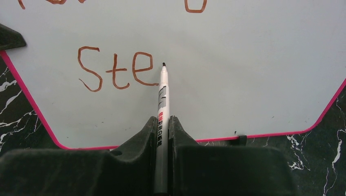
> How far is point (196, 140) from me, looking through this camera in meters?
0.284 metres
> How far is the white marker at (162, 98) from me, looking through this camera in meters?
0.155 metres
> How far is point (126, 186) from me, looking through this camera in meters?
0.053 metres
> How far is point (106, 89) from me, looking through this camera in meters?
0.215 metres
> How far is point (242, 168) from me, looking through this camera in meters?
0.032 metres
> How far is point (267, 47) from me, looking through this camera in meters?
0.203 metres
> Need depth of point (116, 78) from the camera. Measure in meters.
0.207 metres
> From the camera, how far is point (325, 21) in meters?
0.195 metres
